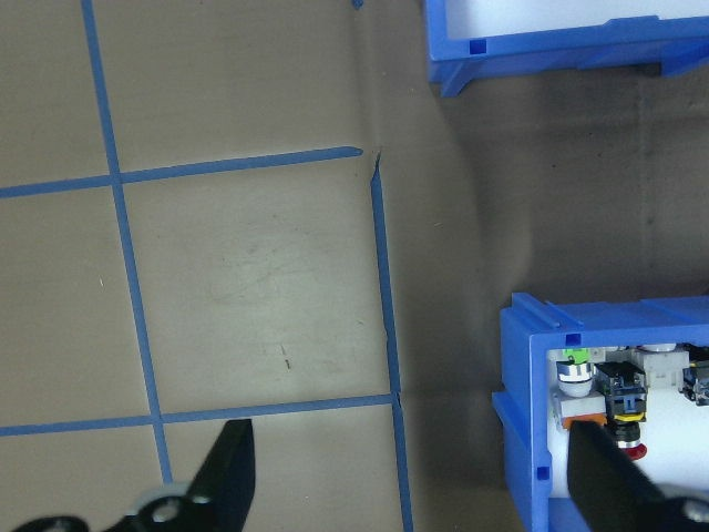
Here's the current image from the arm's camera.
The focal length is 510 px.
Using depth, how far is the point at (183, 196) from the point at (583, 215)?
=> 0.366 m
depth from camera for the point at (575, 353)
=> 0.423 m
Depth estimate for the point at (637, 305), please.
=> 0.449 m
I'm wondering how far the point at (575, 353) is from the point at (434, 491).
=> 0.204 m
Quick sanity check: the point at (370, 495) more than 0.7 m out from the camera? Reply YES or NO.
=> NO
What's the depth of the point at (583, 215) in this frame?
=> 0.463 m
